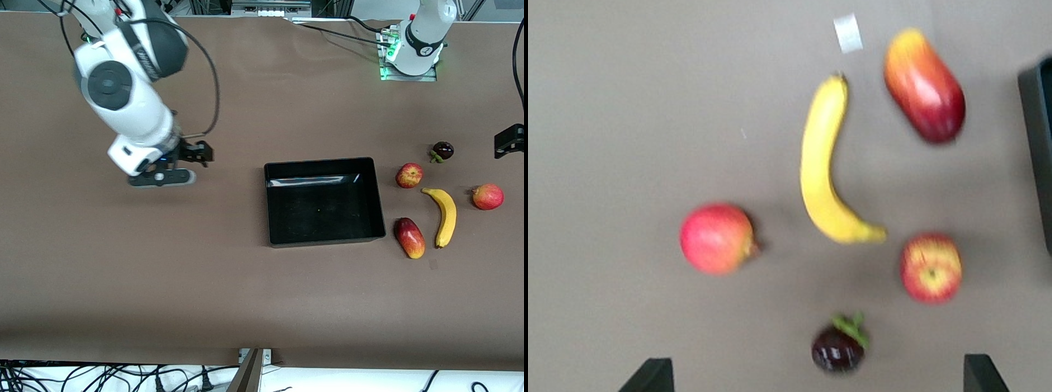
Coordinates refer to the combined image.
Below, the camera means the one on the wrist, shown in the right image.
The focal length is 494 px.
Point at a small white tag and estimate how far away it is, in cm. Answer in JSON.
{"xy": [849, 34], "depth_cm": 53.2}
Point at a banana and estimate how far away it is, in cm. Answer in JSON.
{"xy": [824, 169], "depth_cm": 53.1}
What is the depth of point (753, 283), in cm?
59.5
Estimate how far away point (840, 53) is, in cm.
53.7
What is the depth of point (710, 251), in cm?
51.6
